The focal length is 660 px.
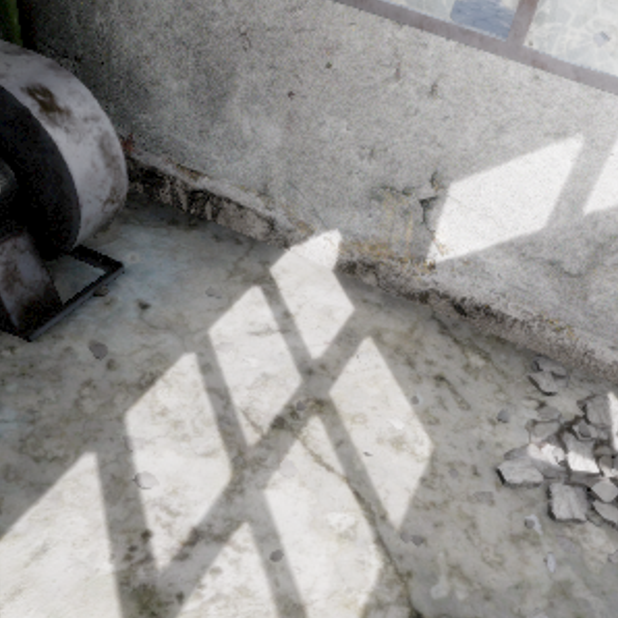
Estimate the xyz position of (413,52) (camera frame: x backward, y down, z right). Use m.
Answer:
(-6.13, -2.18, 0.94)

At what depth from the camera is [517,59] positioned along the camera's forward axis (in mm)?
5821

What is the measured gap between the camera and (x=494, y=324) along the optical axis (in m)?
7.09

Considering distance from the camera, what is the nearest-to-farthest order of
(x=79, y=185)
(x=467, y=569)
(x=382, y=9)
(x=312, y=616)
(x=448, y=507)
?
(x=312, y=616) → (x=467, y=569) → (x=448, y=507) → (x=79, y=185) → (x=382, y=9)

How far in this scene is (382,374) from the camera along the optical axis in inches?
250

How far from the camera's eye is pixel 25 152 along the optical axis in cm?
565

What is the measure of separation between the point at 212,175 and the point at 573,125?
3.83 m

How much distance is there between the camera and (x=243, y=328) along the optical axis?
21.6ft

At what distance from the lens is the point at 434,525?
5014 millimetres

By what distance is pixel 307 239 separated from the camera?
24.9 feet

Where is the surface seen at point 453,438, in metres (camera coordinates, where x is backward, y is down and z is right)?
(-5.80, 1.19, 1.30)

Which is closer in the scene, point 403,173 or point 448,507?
point 448,507

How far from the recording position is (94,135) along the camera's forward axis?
19.1 feet

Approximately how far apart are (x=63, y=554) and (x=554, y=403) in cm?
463

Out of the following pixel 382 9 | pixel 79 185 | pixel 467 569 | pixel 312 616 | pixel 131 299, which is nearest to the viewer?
pixel 312 616

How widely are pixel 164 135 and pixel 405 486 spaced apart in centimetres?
475

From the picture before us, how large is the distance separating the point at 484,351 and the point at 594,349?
1.12 m

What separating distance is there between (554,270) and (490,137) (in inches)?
56.2

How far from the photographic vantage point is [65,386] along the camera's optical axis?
563cm

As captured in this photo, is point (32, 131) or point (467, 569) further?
point (32, 131)

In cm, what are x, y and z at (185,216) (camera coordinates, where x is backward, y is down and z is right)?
(-803, -101, -141)

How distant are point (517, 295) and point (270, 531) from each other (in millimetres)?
3643

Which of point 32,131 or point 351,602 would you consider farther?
point 32,131
